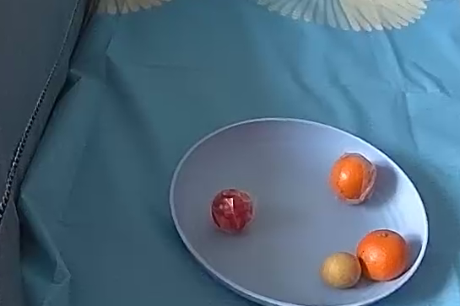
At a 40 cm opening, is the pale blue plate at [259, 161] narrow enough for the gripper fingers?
yep
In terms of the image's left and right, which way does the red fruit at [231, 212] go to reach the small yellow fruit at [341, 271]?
right
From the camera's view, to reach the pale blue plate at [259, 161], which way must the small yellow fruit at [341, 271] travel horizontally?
left
